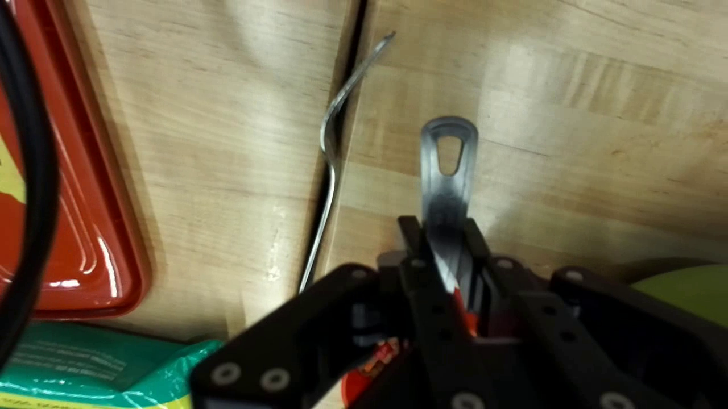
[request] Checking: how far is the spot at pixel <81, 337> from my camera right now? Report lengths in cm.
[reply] The camera is 26.2 centimeters from the spot at pixel <81, 337>.
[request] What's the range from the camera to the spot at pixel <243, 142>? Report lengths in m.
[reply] 0.223 meters or so.
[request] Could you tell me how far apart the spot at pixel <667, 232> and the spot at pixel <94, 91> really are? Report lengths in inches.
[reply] Roughly 12.5 inches.
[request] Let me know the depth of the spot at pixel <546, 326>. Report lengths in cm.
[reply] Looks like 9.2 centimeters.
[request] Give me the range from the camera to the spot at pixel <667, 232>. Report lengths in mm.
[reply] About 233 millimeters from the camera.
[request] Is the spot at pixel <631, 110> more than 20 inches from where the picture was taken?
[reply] nope
